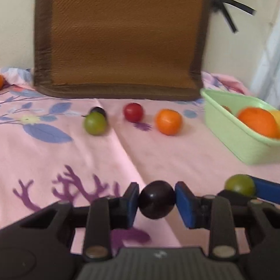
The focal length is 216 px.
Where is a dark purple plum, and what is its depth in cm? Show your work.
Pixel: (156, 203)
Edge pixels: (142, 214), (171, 186)
Apparent size = √((171 − 142)² + (214 − 186)²) = 40 px
True size ≈ 2.7 cm
Depth = focal length × true size / apparent size = 216 × 2.7 / 40 = 14.6 cm
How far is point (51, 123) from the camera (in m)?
0.249
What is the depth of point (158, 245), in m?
0.150
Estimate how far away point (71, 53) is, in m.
0.374
